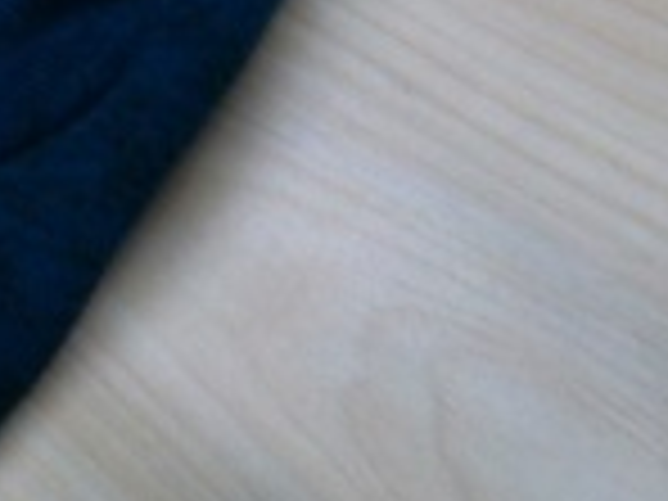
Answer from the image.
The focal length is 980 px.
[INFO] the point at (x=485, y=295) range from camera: 7 in
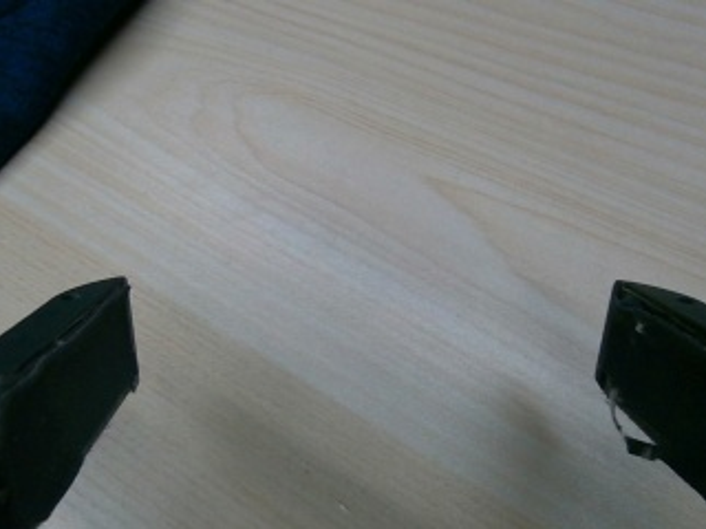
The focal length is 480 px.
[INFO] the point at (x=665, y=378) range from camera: 3 in
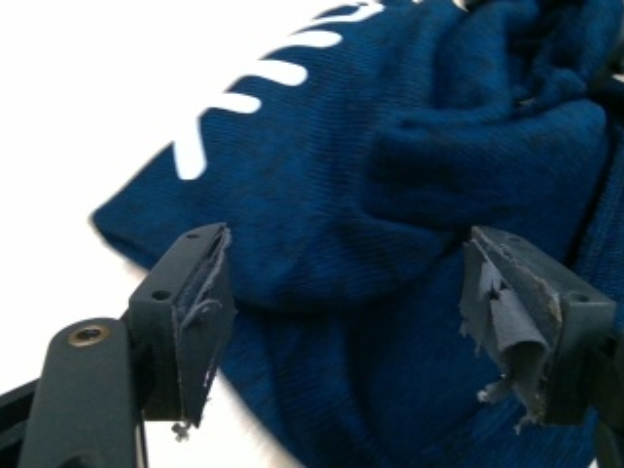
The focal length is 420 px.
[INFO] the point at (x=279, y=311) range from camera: 6 in
